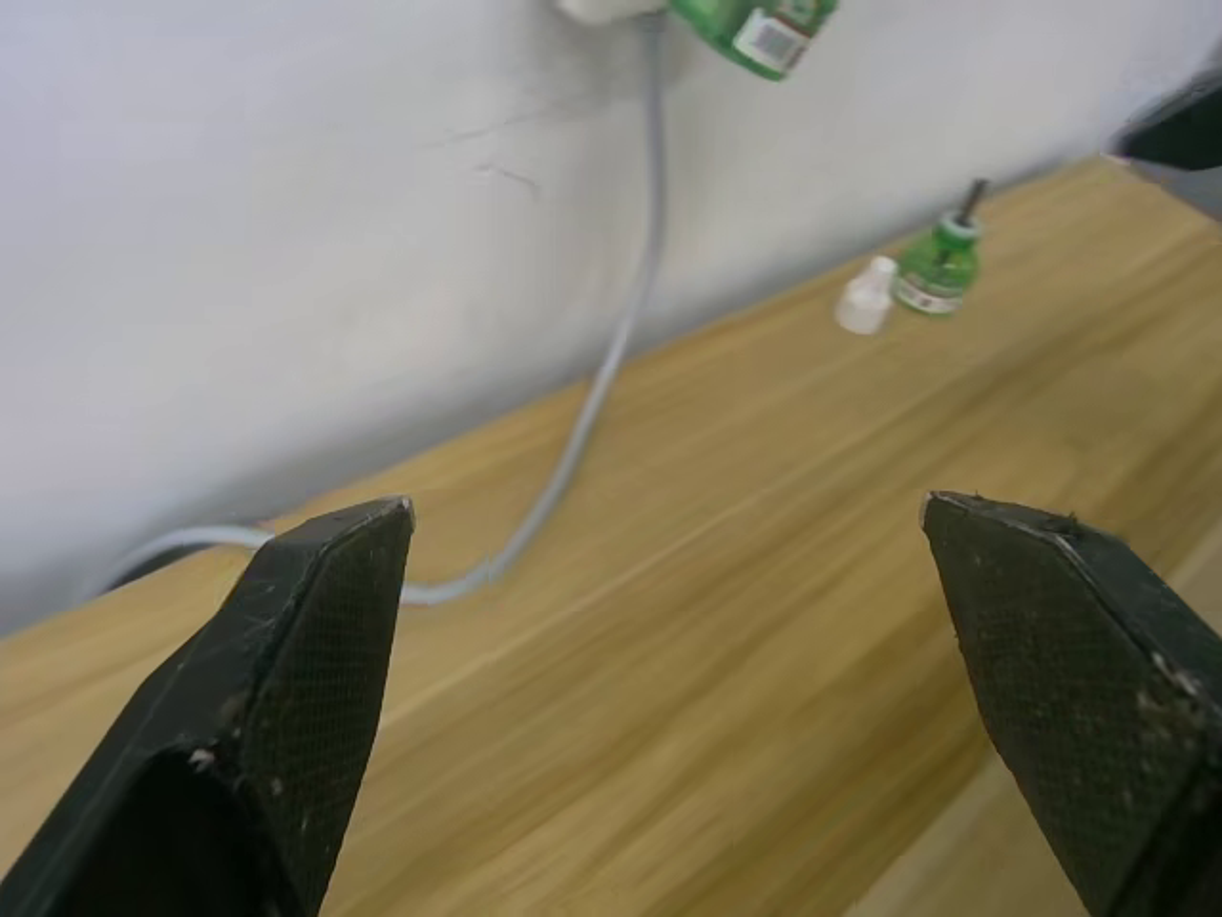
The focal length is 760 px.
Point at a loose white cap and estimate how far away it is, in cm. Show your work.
Position in the image: (867, 295)
Opposite edges: (851, 330), (887, 258)
Size in pixels = √((887 - 851)² + (330 - 258)²) = 80 px
Real size ≈ 4.1 cm
Depth = focal length × real size / size in pixels = 760 × 4.1 / 80 = 38.9 cm
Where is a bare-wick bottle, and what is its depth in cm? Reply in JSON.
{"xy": [942, 268], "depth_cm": 41.9}
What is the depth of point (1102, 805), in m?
0.068
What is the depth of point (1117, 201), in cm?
53.0
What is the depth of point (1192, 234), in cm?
51.0
